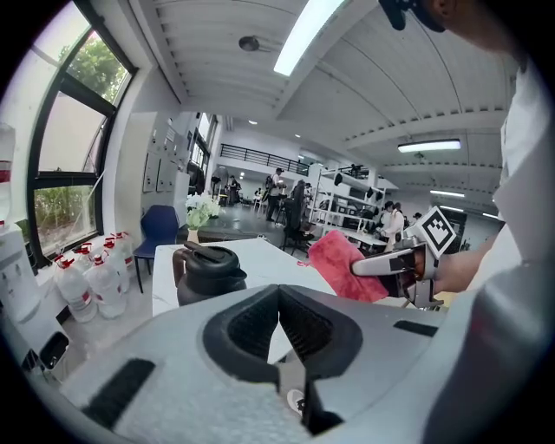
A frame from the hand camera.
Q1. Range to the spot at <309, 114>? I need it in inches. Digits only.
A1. 87.9

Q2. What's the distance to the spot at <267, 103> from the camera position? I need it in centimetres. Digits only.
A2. 210.4

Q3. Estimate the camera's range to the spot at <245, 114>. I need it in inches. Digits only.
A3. 85.7

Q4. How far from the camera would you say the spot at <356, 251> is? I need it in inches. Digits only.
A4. 8.2

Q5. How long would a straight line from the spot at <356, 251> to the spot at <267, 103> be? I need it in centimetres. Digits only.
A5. 307.6

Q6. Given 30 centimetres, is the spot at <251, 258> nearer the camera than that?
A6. No

